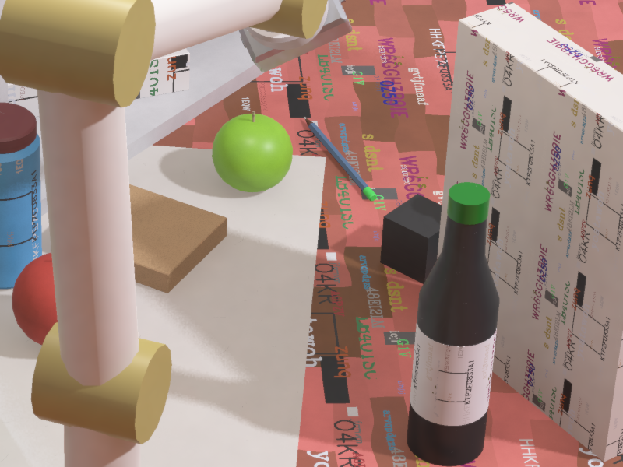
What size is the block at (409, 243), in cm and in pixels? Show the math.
Actual size ≈ 6.8 cm
Edges: (407, 275), (414, 196)
Apparent size = √((414 - 407)² + (275 - 196)²) = 79 px
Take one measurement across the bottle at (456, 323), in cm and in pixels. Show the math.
Actual size ≈ 5.9 cm
Edges: (416, 320), (496, 327)
Apparent size = √((496 - 416)² + (327 - 320)²) = 80 px
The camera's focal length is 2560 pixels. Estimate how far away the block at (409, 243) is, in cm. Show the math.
Distance from the camera = focal length · actual size / apparent size = 2560 · 6.8 / 79 = 220.4 cm
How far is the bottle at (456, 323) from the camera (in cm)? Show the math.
Distance from the camera = focal length · actual size / apparent size = 2560 · 5.9 / 80 = 188.8 cm
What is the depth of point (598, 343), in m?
1.92
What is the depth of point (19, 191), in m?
2.06
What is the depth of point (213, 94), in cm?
236.1
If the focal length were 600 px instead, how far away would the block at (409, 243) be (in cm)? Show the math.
Distance from the camera = focal length · actual size / apparent size = 600 · 6.8 / 79 = 51.6 cm
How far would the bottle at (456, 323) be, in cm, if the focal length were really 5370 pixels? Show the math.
Distance from the camera = focal length · actual size / apparent size = 5370 · 5.9 / 80 = 396.0 cm
